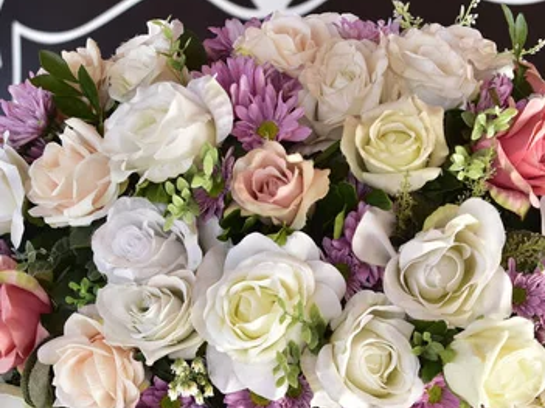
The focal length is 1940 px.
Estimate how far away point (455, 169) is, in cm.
128.1
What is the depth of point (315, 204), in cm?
132.7
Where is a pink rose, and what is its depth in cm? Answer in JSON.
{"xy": [534, 155], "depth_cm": 129.8}
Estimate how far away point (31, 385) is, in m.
1.326
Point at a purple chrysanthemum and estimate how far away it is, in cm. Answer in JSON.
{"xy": [261, 101], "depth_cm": 130.2}
